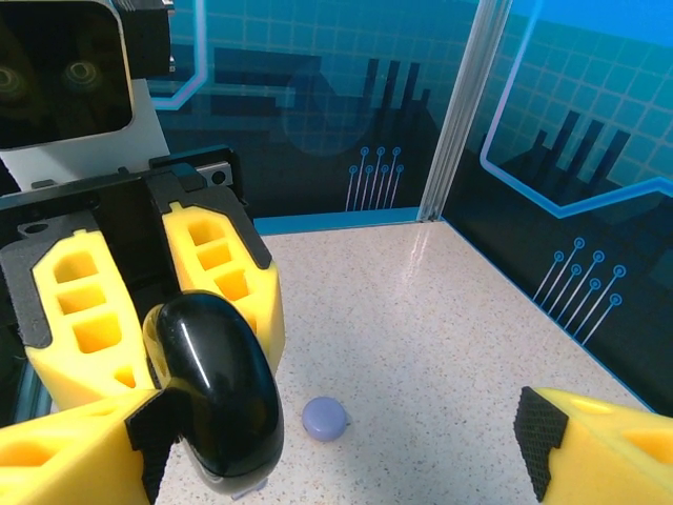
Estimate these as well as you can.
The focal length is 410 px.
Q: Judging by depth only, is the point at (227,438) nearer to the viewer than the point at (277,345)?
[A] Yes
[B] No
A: [A]
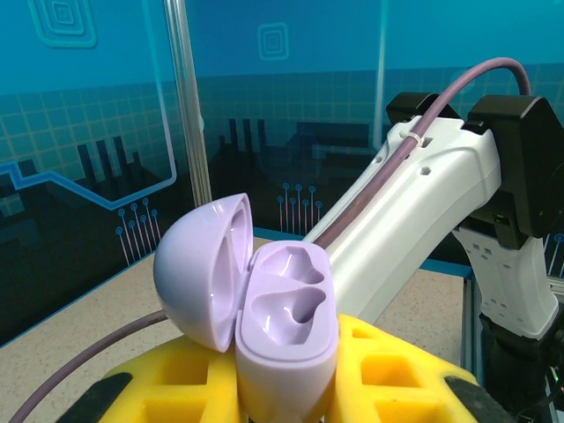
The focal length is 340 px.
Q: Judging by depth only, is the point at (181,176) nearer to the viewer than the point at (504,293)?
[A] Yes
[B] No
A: [B]
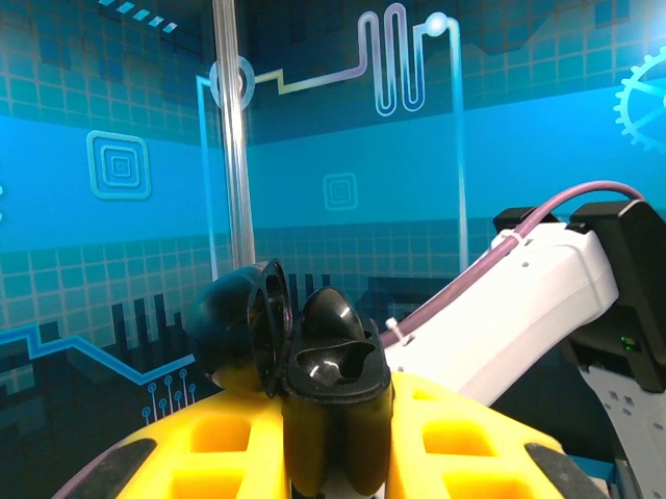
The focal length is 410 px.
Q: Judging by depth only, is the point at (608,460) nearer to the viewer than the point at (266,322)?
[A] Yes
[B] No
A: [B]
